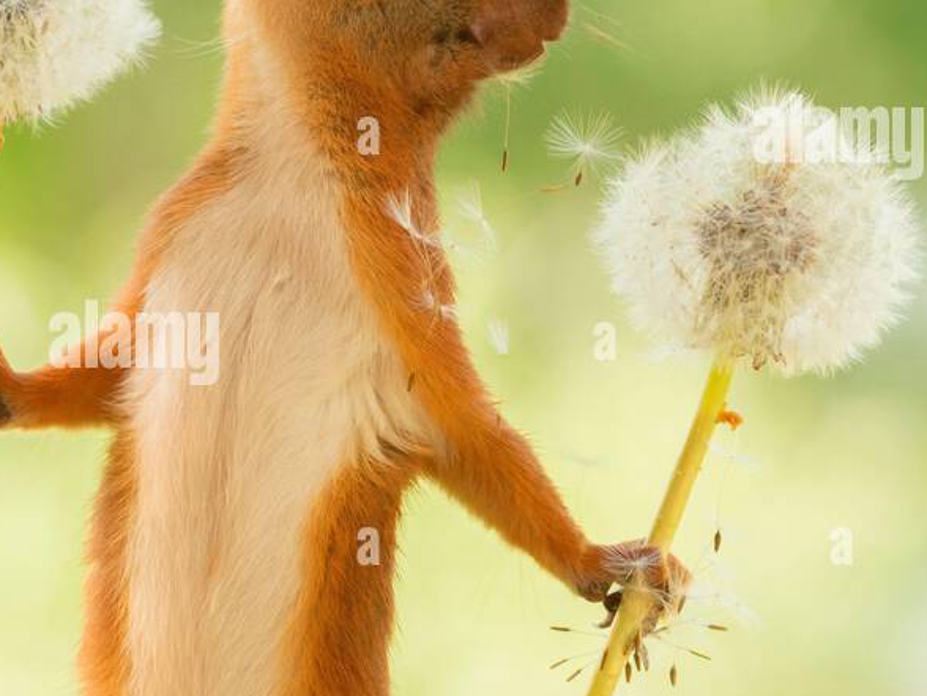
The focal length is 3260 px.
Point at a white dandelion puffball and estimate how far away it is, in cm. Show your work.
Pixel: (762, 237)
Edge pixels: (603, 213), (913, 262)
Span in pixels = sqrt((913 - 603)**2 + (262 - 213)**2) = 314 px
Real span ~ 4.5 cm
Distance = focal length * real span / span in pixels = 3260 * 4.5 / 314 = 46.7 cm
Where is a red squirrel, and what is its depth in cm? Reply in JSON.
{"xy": [282, 494], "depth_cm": 48.7}
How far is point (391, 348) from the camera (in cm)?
49.3
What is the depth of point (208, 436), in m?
0.49
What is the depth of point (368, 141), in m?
0.51
